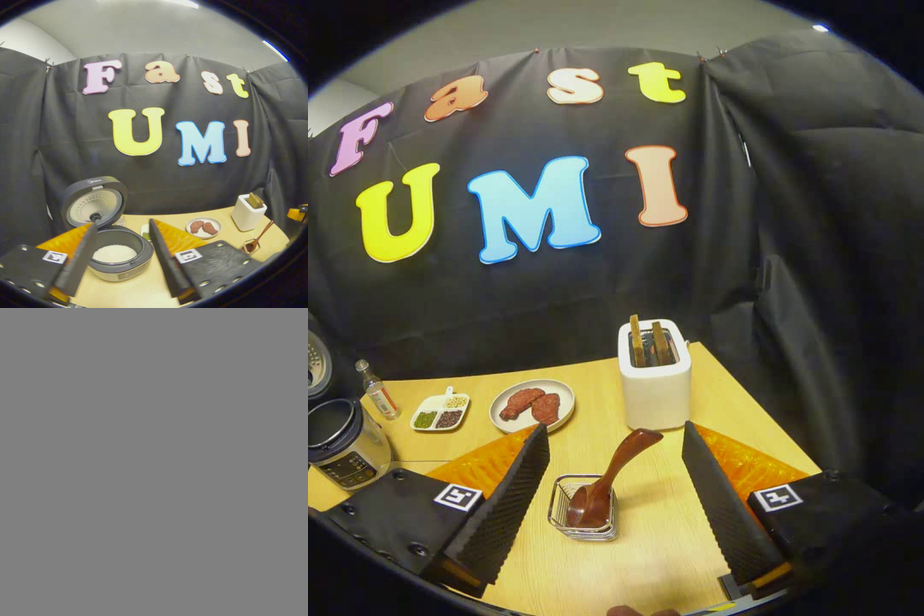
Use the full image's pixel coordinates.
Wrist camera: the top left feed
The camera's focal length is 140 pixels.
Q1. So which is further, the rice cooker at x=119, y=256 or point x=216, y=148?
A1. point x=216, y=148

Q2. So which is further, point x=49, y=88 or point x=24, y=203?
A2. point x=49, y=88

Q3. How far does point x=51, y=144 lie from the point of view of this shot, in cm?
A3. 75.1

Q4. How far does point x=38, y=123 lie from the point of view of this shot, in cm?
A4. 71.7

